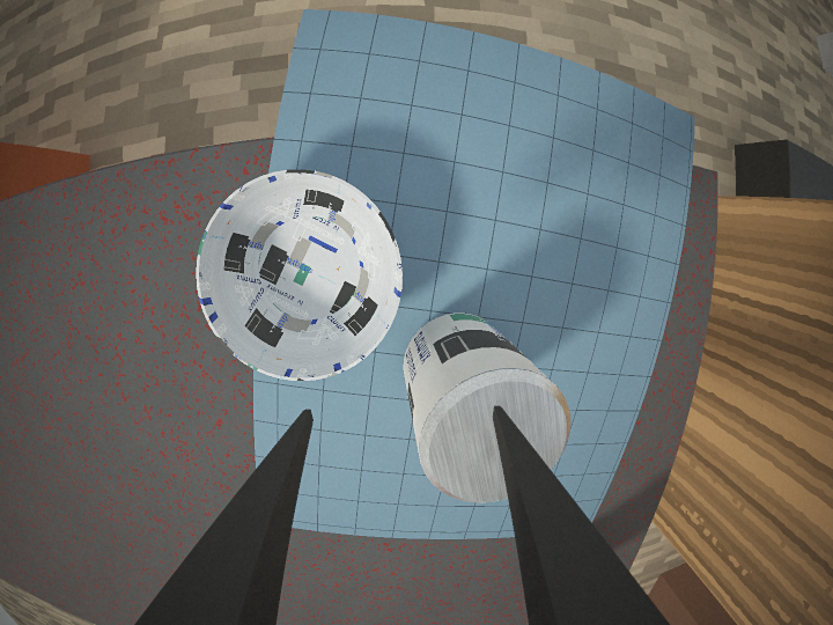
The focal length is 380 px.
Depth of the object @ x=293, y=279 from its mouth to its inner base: 45 mm
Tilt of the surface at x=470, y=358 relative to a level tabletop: 90 degrees
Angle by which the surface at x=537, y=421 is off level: 0 degrees
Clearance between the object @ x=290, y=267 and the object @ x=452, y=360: 24 mm
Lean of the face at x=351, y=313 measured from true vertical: 35 degrees
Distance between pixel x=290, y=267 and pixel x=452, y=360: 124 mm
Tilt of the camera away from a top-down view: 15 degrees
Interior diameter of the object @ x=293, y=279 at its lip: 112 mm
